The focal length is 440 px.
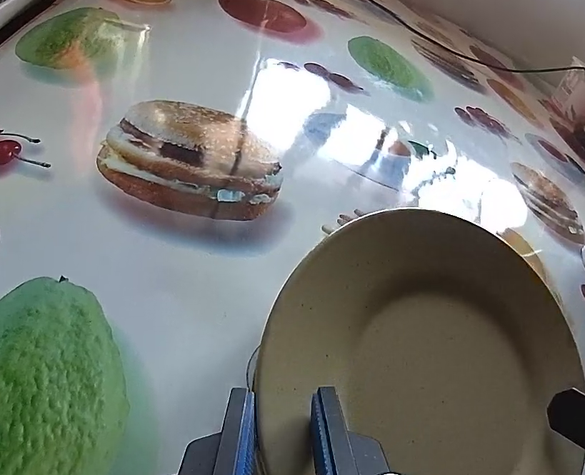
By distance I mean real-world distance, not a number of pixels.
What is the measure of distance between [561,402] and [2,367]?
0.212 metres

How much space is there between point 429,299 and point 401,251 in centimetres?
2.2

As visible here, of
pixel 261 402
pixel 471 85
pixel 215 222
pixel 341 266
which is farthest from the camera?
pixel 471 85

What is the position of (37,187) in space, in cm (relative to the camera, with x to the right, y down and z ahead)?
(-11.5, -2.6, 17.4)

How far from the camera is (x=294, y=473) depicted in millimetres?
107

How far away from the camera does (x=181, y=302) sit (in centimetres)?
16.7

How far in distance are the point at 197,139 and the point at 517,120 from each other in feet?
1.257

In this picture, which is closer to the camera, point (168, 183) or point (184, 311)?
point (184, 311)

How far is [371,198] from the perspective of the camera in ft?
0.810

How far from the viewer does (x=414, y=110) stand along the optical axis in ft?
1.112

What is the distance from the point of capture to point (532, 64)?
650mm

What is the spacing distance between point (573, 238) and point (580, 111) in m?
0.335

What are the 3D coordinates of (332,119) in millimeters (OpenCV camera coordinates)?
(26, -78, 283)

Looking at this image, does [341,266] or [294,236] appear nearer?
[341,266]

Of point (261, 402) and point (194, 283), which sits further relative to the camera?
point (194, 283)

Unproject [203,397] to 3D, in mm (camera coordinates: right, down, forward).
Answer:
(-32, 57, 147)

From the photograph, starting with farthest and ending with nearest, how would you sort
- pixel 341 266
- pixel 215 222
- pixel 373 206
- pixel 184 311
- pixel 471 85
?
pixel 471 85
pixel 373 206
pixel 215 222
pixel 184 311
pixel 341 266

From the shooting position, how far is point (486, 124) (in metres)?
0.389

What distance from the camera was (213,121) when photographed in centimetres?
24.0

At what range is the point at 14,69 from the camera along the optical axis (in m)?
0.215

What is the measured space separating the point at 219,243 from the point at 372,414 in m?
0.099

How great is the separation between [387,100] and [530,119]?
0.850 feet

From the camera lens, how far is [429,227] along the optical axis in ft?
0.537
